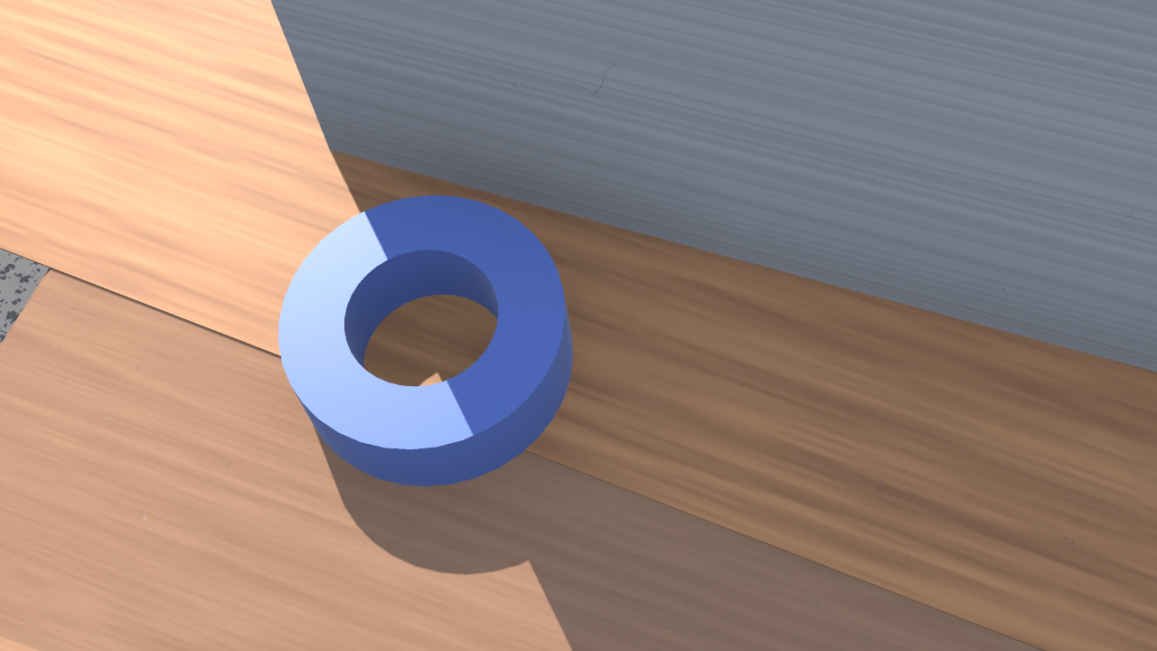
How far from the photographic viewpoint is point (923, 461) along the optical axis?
30.3 cm

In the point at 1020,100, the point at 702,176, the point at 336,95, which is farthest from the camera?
the point at 336,95

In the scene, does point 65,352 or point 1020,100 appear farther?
point 65,352

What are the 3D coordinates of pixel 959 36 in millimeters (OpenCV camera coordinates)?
(62, -47, 243)

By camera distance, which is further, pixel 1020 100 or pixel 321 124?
pixel 321 124

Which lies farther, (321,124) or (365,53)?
(321,124)

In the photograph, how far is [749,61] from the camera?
0.878 feet

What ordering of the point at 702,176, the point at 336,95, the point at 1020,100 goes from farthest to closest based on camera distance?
the point at 336,95 > the point at 702,176 > the point at 1020,100

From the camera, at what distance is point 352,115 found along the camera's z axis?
33.5cm

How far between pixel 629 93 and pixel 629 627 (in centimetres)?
10.4

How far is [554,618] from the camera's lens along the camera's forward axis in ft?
0.964

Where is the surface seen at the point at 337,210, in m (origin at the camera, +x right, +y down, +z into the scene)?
(-0.055, -0.027, 0.344)

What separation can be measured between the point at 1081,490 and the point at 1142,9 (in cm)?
11.0

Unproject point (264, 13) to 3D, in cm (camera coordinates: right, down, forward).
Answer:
(-7.9, -7.8, 37.4)

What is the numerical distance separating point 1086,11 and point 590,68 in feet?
0.313

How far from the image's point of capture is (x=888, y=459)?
30.3 cm

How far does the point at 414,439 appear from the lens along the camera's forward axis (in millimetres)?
293

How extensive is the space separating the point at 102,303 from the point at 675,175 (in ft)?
0.438

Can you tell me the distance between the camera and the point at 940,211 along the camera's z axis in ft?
0.939

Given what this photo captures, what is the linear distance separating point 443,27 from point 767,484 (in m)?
0.112

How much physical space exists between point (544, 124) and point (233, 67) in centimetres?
9.9

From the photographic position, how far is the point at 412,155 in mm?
340

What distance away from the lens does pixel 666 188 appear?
31.4cm
